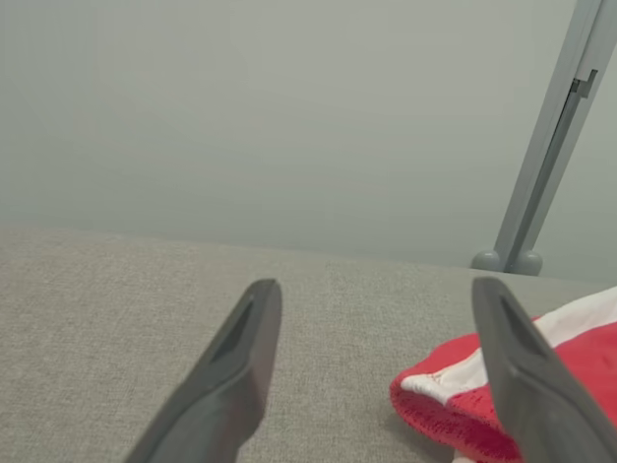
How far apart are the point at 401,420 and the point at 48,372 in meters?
0.162

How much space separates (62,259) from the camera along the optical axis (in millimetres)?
332

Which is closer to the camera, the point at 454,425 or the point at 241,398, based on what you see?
the point at 241,398

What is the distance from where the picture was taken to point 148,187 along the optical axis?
65.3 centimetres

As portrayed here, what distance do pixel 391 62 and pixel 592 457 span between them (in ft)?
1.837

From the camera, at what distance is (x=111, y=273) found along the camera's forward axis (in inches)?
12.55

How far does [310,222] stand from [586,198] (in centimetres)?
39.3

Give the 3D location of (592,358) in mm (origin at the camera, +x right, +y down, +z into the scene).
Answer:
(149, 67, 231)

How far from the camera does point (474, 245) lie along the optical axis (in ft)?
2.213

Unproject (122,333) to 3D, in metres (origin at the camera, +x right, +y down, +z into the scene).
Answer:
(-0.094, 0.053, 0.263)

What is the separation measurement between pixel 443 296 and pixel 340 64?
343 mm

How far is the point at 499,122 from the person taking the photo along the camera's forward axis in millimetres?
589

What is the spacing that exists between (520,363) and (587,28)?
60.9 cm

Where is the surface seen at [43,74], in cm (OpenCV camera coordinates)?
(-29.1, -17.5, 59.4)

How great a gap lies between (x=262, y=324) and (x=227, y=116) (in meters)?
0.543

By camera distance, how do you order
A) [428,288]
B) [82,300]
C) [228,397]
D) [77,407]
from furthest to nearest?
[428,288], [82,300], [77,407], [228,397]

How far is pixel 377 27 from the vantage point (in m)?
0.549

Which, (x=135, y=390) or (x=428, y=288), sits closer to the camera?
(x=135, y=390)

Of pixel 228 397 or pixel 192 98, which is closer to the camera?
pixel 228 397

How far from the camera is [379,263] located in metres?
0.371

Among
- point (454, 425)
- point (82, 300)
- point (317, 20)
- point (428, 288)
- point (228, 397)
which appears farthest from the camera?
point (317, 20)

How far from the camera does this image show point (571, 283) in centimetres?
37.6

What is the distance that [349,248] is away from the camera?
680 millimetres
